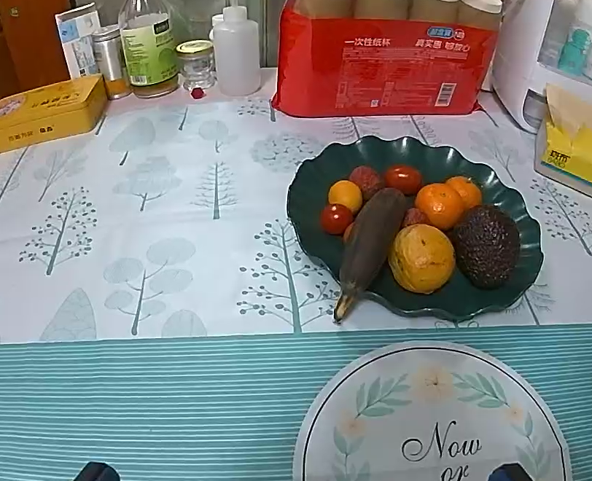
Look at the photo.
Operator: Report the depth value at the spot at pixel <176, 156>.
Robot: about 0.503 metres
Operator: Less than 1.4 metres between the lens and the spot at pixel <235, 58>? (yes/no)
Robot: yes
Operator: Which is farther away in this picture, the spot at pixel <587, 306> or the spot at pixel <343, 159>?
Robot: the spot at pixel <343, 159>
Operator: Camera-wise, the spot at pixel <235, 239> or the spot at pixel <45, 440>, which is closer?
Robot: the spot at pixel <45, 440>
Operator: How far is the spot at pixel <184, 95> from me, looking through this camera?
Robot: about 0.625 metres
